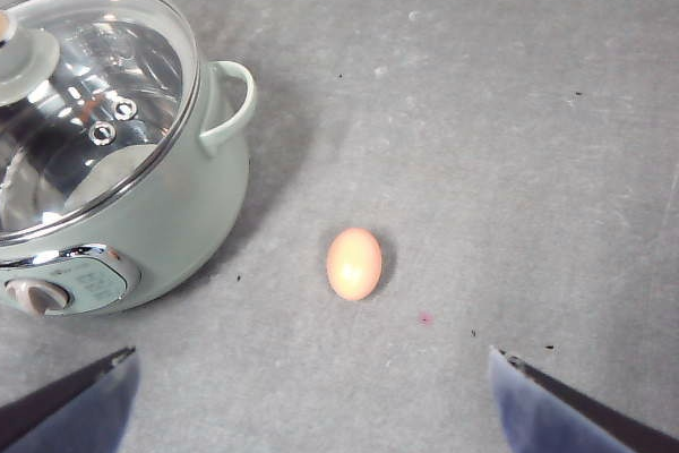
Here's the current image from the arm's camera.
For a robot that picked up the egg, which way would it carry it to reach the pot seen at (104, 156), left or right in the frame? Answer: left
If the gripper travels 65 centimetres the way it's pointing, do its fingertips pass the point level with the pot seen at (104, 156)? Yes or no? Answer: yes
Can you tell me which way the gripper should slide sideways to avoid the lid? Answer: right
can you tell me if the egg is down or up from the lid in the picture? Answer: down
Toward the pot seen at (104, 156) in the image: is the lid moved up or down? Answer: down
